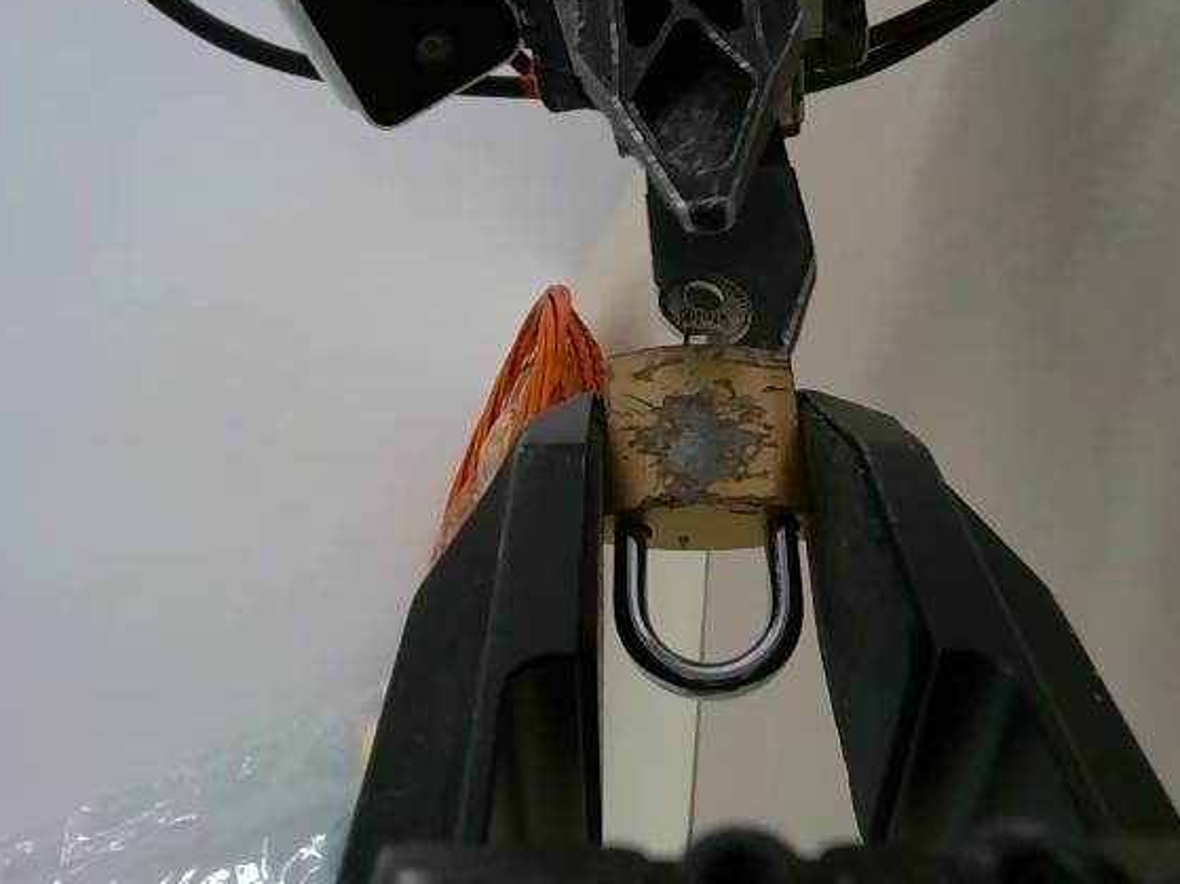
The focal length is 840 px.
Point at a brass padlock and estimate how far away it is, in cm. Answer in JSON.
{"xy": [703, 420], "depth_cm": 9.2}
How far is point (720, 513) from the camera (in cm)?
9.0
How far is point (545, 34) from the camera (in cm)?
15.9
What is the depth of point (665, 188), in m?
0.094
